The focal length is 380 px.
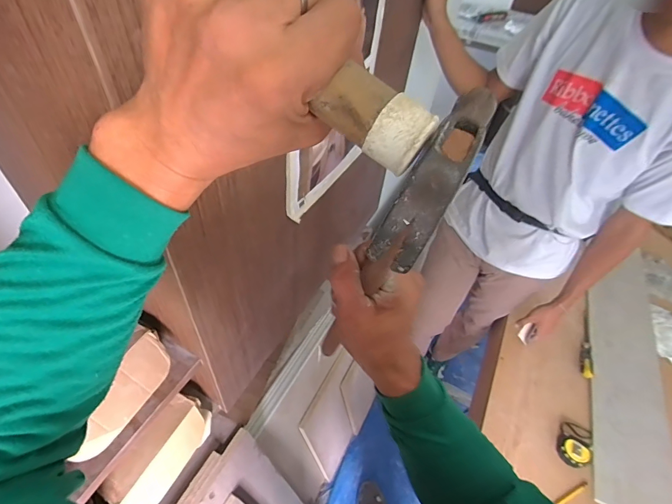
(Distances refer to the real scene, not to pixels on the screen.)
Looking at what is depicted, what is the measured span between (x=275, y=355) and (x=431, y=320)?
0.59 m

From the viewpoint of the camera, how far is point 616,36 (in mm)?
724

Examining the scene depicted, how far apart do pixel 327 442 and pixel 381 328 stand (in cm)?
115.5

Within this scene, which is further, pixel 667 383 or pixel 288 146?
pixel 667 383

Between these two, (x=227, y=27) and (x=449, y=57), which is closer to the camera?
(x=227, y=27)

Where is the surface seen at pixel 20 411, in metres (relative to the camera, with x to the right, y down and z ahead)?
(-0.171, 0.086, 0.198)

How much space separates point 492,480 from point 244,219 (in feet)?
1.40

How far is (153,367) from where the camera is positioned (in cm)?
58.3

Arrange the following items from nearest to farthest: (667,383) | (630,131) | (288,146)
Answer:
(288,146) < (630,131) < (667,383)

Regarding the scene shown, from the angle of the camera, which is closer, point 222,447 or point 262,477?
point 222,447

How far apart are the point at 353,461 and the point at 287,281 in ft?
3.30

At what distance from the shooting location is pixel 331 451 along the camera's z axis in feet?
4.54

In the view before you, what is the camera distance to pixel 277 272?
0.76 m

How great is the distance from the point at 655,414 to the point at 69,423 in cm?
138.7

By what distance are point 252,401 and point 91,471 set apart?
0.46 m

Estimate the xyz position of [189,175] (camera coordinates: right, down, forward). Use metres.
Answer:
(-0.082, -0.043, 0.210)

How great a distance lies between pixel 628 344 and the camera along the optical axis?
4.084 feet

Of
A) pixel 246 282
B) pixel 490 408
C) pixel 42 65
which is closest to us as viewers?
pixel 42 65

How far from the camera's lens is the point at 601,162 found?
844mm

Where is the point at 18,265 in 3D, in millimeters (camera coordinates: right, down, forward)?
(-169, 7, 194)

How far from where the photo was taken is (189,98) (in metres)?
0.18

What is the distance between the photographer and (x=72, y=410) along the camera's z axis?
224 millimetres

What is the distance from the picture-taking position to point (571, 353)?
46.32 inches
